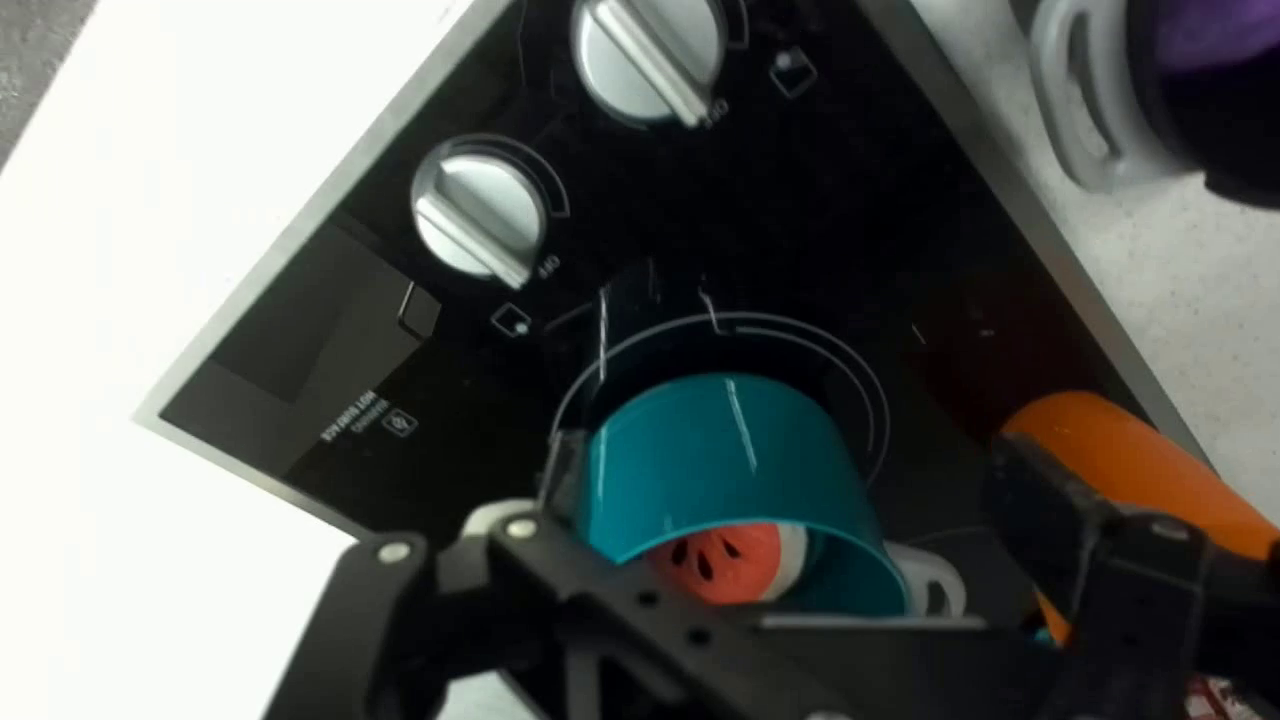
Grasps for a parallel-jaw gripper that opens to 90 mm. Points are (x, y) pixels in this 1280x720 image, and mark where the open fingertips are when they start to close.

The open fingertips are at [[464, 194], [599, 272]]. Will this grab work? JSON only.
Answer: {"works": false, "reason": "finger_hits_object"}

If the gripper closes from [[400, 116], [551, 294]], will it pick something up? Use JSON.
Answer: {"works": true}

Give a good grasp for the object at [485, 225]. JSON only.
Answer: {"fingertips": [[448, 248], [541, 145]]}

